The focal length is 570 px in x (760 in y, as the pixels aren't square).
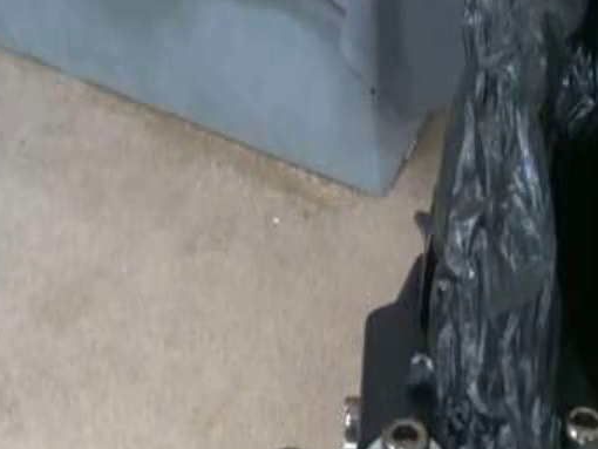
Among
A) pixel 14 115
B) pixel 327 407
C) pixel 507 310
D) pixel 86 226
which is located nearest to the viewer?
pixel 507 310

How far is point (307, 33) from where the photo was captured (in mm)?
514

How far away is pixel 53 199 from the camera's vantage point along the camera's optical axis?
2.313ft

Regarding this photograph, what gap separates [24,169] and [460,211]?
28.22 inches

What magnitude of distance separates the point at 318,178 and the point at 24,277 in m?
0.32

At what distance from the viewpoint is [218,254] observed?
1.997 feet

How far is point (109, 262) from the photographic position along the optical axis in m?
0.64

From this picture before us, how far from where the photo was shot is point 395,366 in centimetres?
12.8

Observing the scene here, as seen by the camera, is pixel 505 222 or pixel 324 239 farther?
pixel 324 239

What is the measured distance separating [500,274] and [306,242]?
487mm

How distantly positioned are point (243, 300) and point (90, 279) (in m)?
0.17

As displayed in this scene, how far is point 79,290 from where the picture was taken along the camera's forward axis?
24.54 inches

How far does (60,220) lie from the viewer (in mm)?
684

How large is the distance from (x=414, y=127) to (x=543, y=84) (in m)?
0.45

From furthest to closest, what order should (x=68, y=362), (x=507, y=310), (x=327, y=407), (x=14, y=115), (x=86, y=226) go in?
(x=14, y=115), (x=86, y=226), (x=68, y=362), (x=327, y=407), (x=507, y=310)

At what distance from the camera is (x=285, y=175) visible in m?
0.65

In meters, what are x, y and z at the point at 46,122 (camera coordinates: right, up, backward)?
(-0.311, 0.092, -0.782)

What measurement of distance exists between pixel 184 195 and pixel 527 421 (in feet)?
1.94

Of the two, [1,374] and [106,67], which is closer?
[1,374]

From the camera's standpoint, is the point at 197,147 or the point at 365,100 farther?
the point at 197,147

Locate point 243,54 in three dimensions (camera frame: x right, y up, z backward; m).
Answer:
(-0.050, 0.120, -0.579)

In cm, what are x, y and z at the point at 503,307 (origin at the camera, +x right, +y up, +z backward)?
(3.9, -1.2, -10.5)

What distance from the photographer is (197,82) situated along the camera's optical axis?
654 mm
